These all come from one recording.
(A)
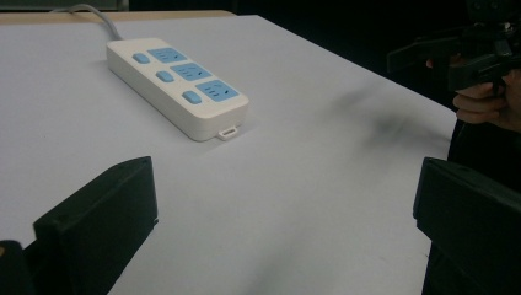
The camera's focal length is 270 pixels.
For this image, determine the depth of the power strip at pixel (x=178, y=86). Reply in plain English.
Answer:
263 mm or so.
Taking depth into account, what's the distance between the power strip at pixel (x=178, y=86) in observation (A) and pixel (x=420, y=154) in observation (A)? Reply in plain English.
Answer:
approx 314 mm
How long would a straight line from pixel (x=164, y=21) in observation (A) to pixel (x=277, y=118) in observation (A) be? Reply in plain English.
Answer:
~295 mm
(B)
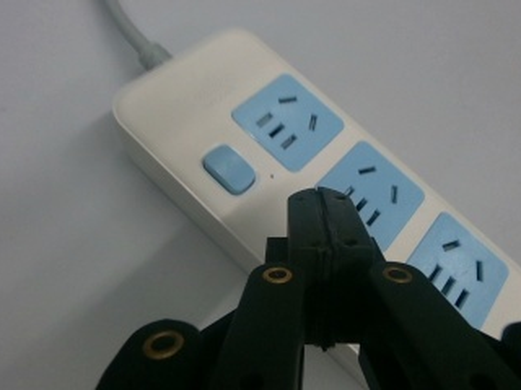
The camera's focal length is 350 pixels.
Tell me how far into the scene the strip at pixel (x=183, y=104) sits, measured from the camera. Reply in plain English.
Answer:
About 132 mm from the camera.
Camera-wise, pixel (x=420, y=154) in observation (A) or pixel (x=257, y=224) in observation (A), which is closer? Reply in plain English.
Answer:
Pixel (x=257, y=224) in observation (A) is closest.
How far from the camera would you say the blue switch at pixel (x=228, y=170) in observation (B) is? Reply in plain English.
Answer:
124 mm, roughly.
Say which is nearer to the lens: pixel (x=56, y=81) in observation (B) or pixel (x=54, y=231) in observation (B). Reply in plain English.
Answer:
Closer: pixel (x=54, y=231) in observation (B)
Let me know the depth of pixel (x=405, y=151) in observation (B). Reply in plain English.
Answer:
Roughly 180 mm.
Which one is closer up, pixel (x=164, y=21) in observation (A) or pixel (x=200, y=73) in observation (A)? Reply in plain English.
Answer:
Pixel (x=200, y=73) in observation (A), by the look of it.
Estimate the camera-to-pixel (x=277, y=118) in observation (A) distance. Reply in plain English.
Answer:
Around 322 mm.
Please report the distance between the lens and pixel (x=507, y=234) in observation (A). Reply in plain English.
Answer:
Looks like 61 mm.
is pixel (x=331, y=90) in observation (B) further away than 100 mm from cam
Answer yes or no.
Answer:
yes
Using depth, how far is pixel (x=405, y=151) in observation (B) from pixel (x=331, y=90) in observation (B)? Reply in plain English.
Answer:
I'd say 51 mm.
